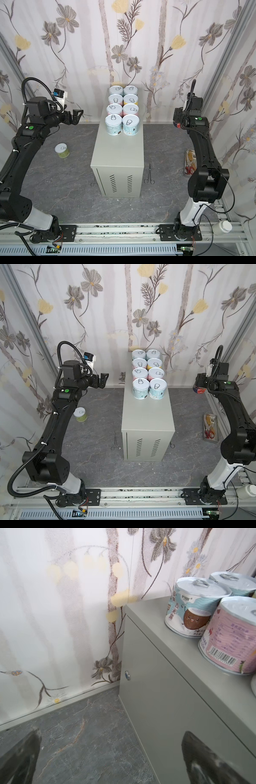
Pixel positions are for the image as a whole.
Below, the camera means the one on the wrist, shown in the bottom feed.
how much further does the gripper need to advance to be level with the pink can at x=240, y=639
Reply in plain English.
Depth-wise, along the approach, the pink can at x=240, y=639 lies in front of the fingers by 8.4 cm.

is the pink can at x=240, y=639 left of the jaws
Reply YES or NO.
NO

